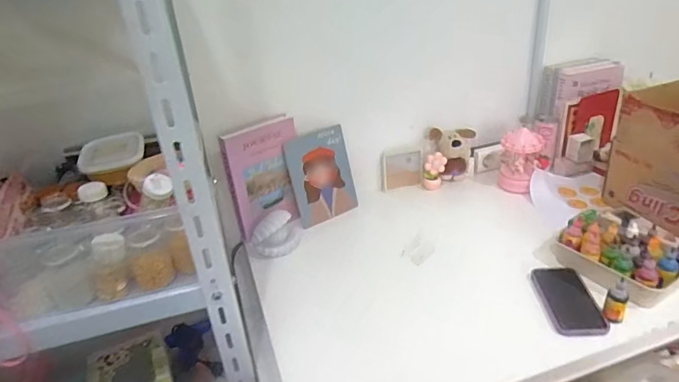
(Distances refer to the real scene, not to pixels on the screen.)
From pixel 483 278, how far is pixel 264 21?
2.179ft

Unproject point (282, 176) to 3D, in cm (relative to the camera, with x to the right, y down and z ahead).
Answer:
(-12.0, -3.0, 100.0)

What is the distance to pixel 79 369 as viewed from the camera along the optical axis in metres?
0.808

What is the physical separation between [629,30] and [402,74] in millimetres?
737

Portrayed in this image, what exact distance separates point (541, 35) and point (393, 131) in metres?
0.396

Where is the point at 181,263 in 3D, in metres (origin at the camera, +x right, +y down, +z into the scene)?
(-0.217, 0.099, 0.647)

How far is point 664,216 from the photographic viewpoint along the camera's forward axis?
88.1 cm

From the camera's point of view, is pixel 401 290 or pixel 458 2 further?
pixel 458 2

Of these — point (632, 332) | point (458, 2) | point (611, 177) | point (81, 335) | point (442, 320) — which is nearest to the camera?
point (81, 335)

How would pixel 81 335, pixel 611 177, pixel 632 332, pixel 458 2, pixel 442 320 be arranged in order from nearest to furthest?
pixel 81 335, pixel 632 332, pixel 442 320, pixel 611 177, pixel 458 2

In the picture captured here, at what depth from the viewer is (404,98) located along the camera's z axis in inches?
44.85

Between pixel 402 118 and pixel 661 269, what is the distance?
613mm

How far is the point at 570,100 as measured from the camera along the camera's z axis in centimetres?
107.2

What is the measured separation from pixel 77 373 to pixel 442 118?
941 mm

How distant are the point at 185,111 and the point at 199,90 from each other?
15.32 inches

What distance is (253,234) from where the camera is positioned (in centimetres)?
94.9

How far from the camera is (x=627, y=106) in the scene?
878mm

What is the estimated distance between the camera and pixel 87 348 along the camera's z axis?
823 millimetres

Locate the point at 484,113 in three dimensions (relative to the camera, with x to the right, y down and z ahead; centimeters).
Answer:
(36.0, -19.3, 117.6)

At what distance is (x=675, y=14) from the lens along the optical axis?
1.326 meters

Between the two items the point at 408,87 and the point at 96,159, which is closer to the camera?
the point at 96,159

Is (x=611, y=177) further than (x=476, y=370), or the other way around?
(x=611, y=177)

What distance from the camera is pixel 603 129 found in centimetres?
112.3
